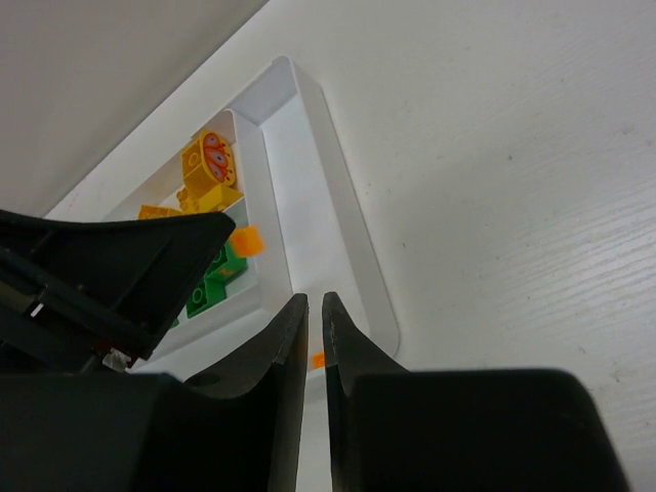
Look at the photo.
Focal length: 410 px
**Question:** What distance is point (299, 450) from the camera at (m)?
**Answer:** 0.098 m

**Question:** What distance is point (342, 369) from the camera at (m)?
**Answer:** 0.078 m

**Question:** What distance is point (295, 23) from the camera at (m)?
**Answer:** 0.416 m

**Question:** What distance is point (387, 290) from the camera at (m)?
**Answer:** 0.279 m

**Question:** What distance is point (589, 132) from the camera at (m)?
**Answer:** 0.229 m

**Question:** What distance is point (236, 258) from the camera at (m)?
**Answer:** 0.348 m

